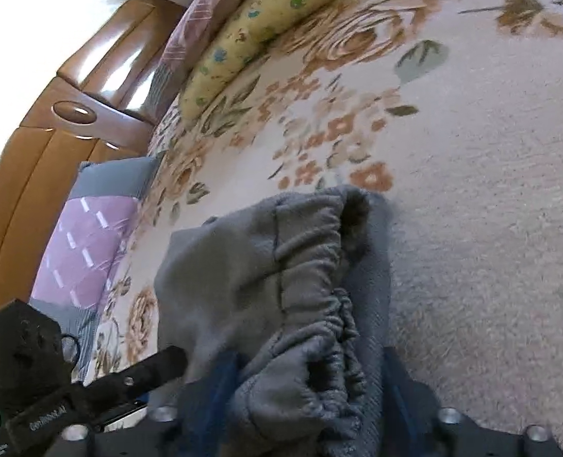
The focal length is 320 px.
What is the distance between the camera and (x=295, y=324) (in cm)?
10.6

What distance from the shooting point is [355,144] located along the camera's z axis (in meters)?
0.196

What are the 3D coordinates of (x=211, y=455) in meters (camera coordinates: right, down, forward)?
(-0.021, 0.063, 0.071)

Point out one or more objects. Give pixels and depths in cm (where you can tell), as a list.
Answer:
- pants (278, 303): 11.3 cm
- wooden headboard (26, 179)
- gathered elastic waistband (330, 303): 10.3 cm

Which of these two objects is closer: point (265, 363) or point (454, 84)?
point (265, 363)

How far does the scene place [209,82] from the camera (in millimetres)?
560

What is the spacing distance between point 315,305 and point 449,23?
0.223 m

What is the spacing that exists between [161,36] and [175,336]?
1549 millimetres

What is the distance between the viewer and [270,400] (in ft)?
0.291

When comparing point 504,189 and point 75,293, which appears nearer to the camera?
point 504,189

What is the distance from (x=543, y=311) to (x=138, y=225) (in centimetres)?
78.2

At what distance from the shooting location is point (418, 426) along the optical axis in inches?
2.53

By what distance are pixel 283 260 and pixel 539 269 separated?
0.094m

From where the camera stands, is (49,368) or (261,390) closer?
(261,390)

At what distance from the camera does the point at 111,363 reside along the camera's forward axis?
18.00 inches

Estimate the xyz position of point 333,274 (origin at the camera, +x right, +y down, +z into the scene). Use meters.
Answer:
(0.019, 0.016, 0.113)

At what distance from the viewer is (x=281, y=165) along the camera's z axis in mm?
268

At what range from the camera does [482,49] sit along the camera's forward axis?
0.463 ft
